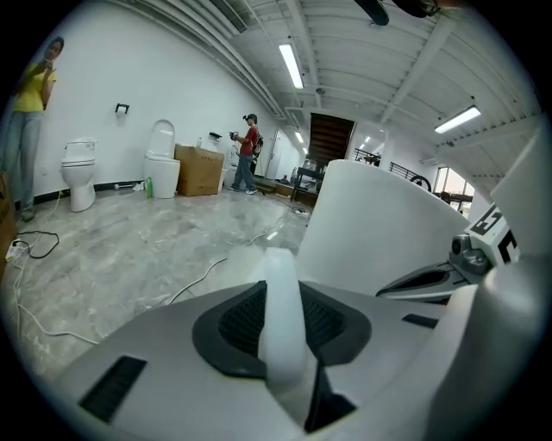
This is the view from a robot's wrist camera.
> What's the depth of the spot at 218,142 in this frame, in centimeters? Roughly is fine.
242 centimeters
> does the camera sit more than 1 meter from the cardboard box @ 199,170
Yes
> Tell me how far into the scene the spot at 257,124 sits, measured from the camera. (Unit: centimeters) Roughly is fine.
327 centimeters
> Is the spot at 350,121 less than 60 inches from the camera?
No
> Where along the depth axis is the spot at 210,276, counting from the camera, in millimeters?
536 millimeters
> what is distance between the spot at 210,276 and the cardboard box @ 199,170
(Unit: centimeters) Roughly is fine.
150 centimeters
